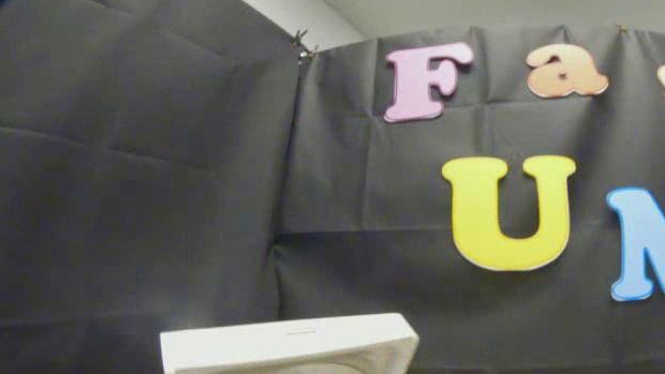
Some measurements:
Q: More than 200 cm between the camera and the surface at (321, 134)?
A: no
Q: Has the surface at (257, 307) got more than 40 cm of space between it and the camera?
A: yes
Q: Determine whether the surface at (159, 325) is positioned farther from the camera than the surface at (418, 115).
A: no
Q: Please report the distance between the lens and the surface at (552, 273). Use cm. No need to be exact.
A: roughly 65 cm
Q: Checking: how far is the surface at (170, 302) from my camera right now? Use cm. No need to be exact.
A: roughly 70 cm
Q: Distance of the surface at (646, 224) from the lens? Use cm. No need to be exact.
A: roughly 57 cm
